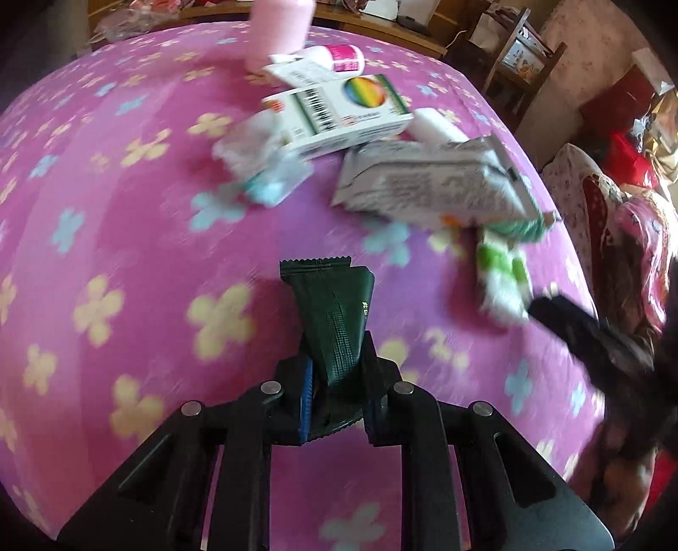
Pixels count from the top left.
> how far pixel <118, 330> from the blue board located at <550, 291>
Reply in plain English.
I don't see the blue board anywhere in the frame.
> Who's closer to the camera, pixel <352, 107> or the pink flowered tablecloth located at <127, 237>? Reply in plain English.
Pixel <352, 107> and the pink flowered tablecloth located at <127, 237> differ in depth, and the closer of them is the pink flowered tablecloth located at <127, 237>.
> At which pixel can you see a magenta label, and how far away, in centimetres?
<339, 57>, 21.1 centimetres
